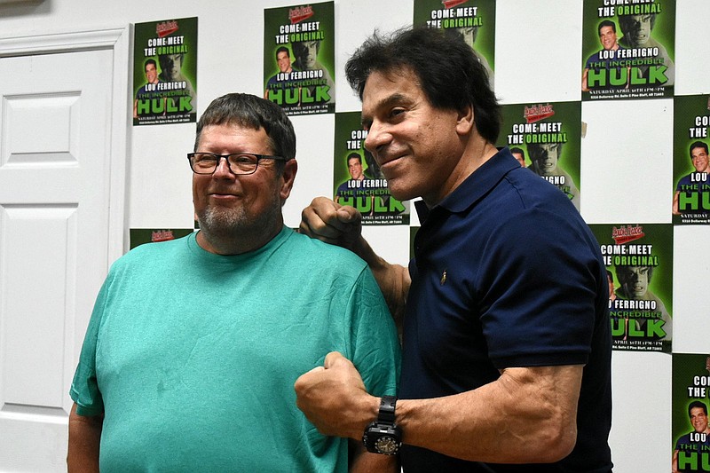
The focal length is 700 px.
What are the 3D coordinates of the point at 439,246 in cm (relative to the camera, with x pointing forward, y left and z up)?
(117, -14, -2)

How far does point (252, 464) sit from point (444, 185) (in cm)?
60

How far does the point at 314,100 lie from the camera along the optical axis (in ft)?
7.22

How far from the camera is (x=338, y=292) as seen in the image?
52.3 inches

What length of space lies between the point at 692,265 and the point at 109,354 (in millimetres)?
1476

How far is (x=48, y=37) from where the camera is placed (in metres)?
2.46

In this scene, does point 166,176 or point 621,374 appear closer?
point 621,374

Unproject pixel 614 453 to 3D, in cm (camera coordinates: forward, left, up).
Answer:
(190, -71, -59)

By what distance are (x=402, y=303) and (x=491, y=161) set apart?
438 millimetres

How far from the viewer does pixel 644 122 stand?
190 centimetres

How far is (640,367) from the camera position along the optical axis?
1883 mm

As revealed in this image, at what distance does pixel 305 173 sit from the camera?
7.24ft

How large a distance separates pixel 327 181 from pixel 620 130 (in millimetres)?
868

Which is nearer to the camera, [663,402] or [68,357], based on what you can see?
[663,402]

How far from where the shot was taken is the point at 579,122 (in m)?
1.96

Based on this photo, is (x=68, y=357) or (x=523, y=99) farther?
(x=68, y=357)

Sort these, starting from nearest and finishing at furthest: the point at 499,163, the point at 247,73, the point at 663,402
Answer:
the point at 499,163 → the point at 663,402 → the point at 247,73

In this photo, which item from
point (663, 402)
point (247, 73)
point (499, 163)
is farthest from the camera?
point (247, 73)

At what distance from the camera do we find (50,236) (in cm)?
246

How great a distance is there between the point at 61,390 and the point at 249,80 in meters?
1.24

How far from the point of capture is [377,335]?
1.30 m

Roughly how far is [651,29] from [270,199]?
3.91 ft

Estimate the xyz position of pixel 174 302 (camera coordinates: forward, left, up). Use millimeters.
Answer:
(1379, 357, -130)
